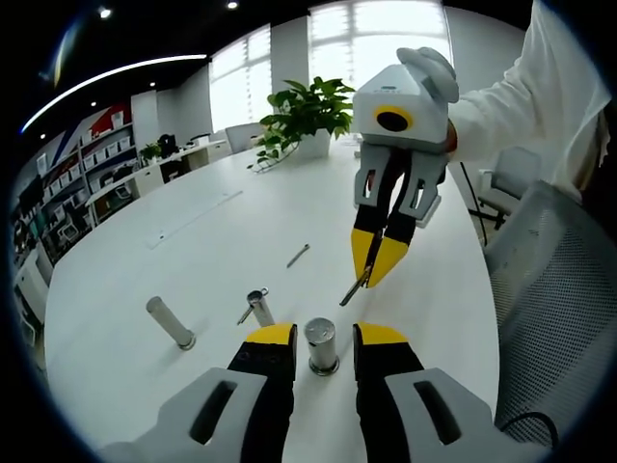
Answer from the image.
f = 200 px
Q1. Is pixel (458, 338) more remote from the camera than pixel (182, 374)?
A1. Yep.

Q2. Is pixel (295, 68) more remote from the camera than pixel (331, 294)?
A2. Yep.

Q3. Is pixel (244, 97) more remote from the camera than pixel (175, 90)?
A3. Nope.

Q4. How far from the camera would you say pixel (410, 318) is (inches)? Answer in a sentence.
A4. It's about 7.4 inches away.

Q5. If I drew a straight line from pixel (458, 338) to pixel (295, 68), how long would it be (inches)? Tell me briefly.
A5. Just about 124.0 inches.

